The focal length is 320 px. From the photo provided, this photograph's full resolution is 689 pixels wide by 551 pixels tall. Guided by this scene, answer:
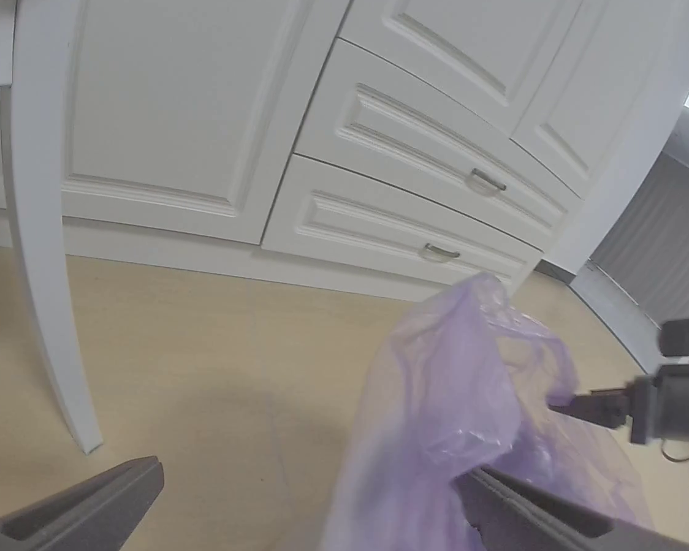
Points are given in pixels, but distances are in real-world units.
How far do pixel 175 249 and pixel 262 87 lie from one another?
0.31 m

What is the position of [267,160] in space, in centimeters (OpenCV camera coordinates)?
(-11.6, -18.0, 47.3)

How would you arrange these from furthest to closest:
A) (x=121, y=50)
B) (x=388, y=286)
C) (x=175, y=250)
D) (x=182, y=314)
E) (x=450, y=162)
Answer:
(x=388, y=286)
(x=450, y=162)
(x=175, y=250)
(x=182, y=314)
(x=121, y=50)

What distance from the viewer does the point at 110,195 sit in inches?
16.12

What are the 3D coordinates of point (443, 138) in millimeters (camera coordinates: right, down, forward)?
(179, -246, 544)

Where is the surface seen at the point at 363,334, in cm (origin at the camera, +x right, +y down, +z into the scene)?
(3.9, 11.9, 63.2)

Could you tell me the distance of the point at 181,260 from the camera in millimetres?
538

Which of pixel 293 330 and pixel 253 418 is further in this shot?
pixel 293 330

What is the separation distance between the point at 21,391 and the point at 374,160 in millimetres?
614

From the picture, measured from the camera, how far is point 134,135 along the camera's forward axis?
0.38 meters

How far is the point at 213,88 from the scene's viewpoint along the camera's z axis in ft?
1.25

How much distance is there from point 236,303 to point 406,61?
1.606 ft

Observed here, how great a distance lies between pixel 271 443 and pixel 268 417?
0.04 metres

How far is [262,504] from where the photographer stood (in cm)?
29.4

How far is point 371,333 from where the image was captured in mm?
647

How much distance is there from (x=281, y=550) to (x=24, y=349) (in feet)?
1.35

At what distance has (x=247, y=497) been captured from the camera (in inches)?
11.52

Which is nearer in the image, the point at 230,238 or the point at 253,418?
the point at 253,418

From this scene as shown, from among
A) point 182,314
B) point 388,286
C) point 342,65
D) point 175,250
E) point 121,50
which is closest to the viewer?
point 121,50

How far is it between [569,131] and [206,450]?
91.9cm

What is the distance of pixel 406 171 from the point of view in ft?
1.84

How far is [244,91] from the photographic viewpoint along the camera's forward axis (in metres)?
0.40

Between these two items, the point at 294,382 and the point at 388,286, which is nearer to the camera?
the point at 294,382
